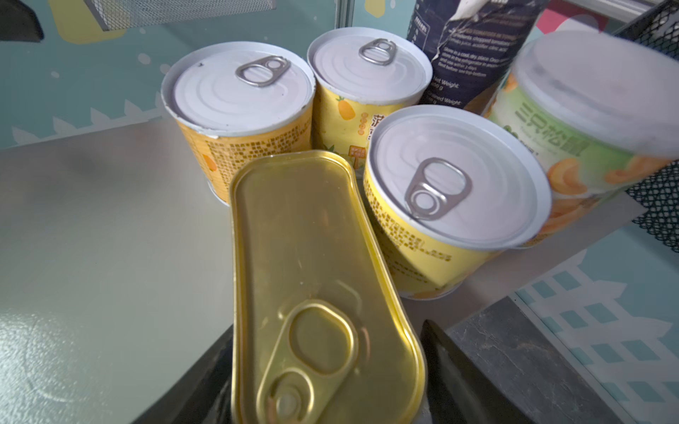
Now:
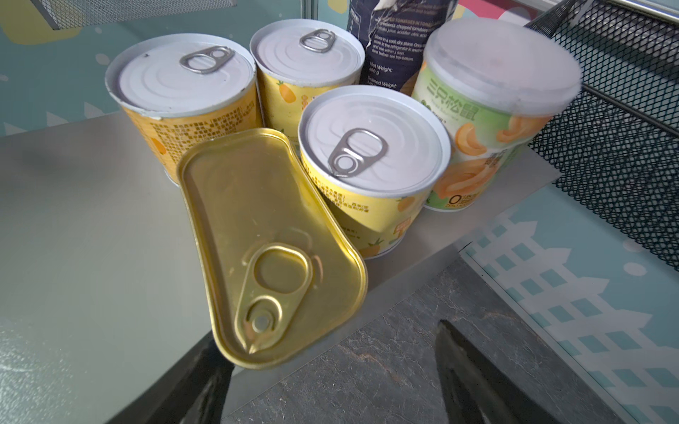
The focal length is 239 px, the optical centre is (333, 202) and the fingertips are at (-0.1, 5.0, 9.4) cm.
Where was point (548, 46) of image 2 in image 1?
[677, 70]
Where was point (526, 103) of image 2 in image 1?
[662, 143]
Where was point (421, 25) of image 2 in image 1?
[503, 38]
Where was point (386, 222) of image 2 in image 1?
[460, 272]
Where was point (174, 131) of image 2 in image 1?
[229, 150]
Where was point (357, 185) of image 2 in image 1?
[439, 231]
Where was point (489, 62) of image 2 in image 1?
[606, 88]
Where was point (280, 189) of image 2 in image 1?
[334, 228]
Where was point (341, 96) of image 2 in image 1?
[413, 117]
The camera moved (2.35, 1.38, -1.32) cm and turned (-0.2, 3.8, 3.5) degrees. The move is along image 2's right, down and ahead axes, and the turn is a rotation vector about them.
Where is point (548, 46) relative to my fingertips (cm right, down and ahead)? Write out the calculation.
Match in image 1: (677, 70)
Lens distortion: small
With the camera's turn undone = (677, 70) rotated by (0.2, -3.8, -3.5) degrees = (625, 62)
Disparity in x = 625 - 548 = 77 px
Pixels from centre = 625 - 333 = 292 px
Depth = (focal length * move right - pixels from centre * move ahead) / disparity = (239 * 2.35 - 292 * (-1.32)) / 77 = (561.65 - (-385.44)) / 77 = 947.09 / 77 = 12.3 cm
Right of the camera ≈ 11.2 cm
Down from the camera ≈ -7.6 cm
From the fingertips = (right, down, depth) - fingertips = (11.2, -7.6, 12.3) - (-0.1, 5.0, 9.4) = (11.3, -12.6, 2.9) cm
Between the fingers? no
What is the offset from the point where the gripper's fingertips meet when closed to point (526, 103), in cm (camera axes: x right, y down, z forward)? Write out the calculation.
Match in image 1: (662, 143)
Lens distortion: small
With the camera's turn undone = (662, 143) rotated by (0.2, -3.8, -3.5) degrees = (616, 129)
Disparity in x = 616 - 526 = 90 px
Pixels from centre = 616 - 333 = 283 px
Depth = (focal length * move right - pixels from centre * move ahead) / disparity = (239 * 2.35 - 283 * (-1.32)) / 90 = (561.65 - (-373.56)) / 90 = 935.21 / 90 = 10.4 cm
Right of the camera ≈ 8.4 cm
Down from the camera ≈ -4.1 cm
From the fingertips = (right, down, depth) - fingertips = (8.4, -4.1, 10.4) - (-0.1, 5.0, 9.4) = (8.5, -9.1, 1.0) cm
Between the fingers? no
